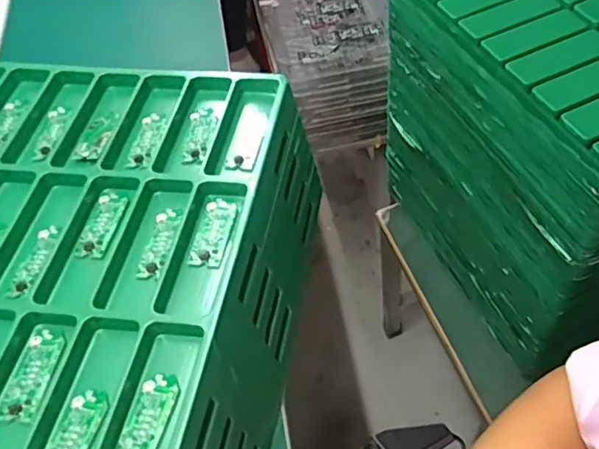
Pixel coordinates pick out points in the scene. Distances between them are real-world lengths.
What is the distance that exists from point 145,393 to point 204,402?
3.6 cm

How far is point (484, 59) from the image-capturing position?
1.774 ft

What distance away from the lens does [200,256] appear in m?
0.405

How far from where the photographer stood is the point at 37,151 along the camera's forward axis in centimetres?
49.4

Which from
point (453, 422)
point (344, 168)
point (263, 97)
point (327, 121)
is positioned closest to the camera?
point (263, 97)

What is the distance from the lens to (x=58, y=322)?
388 millimetres

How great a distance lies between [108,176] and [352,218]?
1132mm

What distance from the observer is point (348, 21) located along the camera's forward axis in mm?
961

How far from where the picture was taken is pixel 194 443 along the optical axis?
334 mm

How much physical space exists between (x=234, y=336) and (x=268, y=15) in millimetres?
742

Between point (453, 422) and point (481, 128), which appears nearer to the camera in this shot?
point (481, 128)

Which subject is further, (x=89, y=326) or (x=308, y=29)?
(x=308, y=29)

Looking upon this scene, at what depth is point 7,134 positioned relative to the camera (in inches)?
20.09

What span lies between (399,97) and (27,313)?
0.550m

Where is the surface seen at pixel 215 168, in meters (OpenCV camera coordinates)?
(-0.063, -0.043, 0.446)

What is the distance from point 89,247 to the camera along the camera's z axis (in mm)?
426

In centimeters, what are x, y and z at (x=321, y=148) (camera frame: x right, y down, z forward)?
(4.4, -13.7, 102.3)

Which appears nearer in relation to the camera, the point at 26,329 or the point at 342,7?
the point at 26,329

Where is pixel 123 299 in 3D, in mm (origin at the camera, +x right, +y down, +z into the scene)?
(-114, 50, 389)

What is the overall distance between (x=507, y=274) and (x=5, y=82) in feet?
1.826

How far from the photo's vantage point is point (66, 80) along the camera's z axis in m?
0.537

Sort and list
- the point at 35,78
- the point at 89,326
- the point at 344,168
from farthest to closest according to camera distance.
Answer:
1. the point at 344,168
2. the point at 35,78
3. the point at 89,326

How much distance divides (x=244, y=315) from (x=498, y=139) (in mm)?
336
